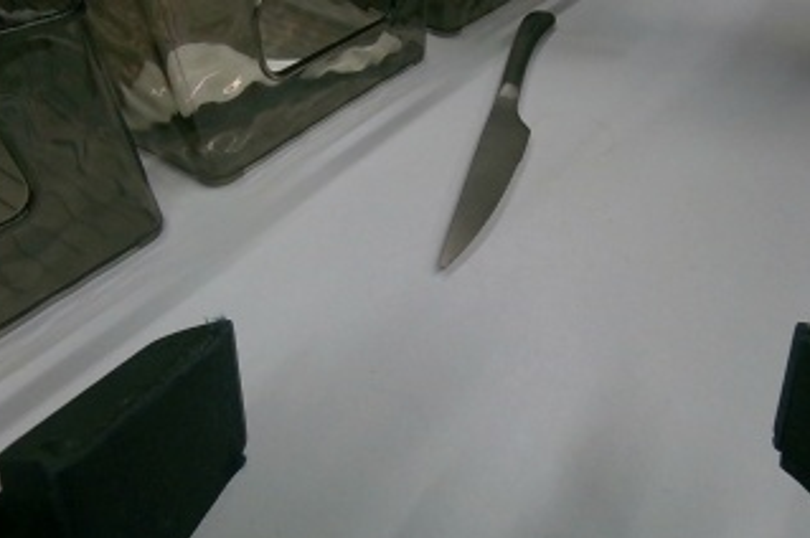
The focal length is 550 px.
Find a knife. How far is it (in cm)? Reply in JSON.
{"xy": [506, 133], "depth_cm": 25.5}
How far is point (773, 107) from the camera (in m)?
0.297
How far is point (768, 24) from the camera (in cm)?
37.4
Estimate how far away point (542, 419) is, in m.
0.164
